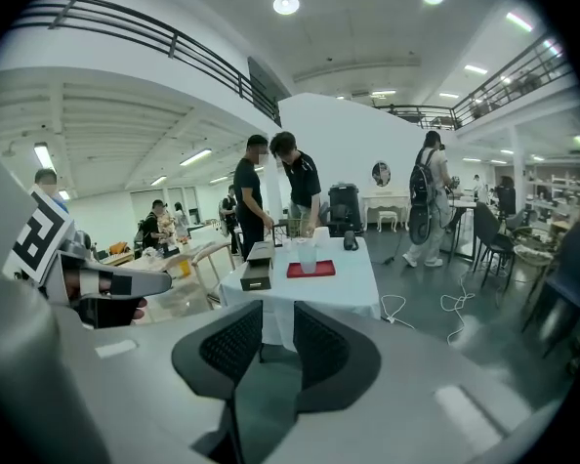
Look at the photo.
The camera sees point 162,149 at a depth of 2292 mm.
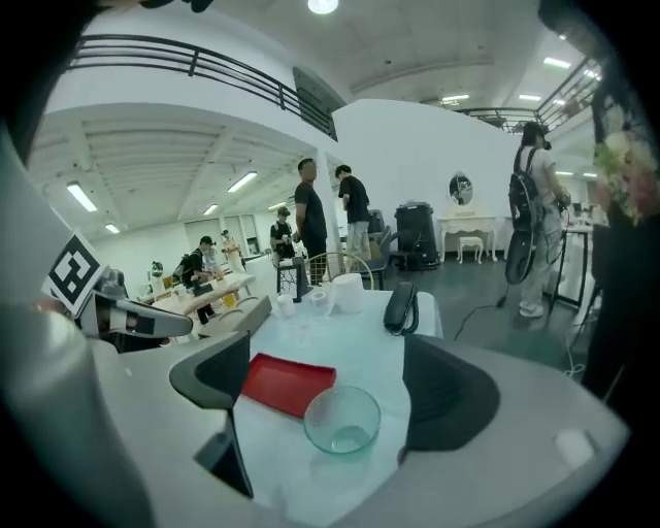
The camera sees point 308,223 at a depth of 1416 mm.
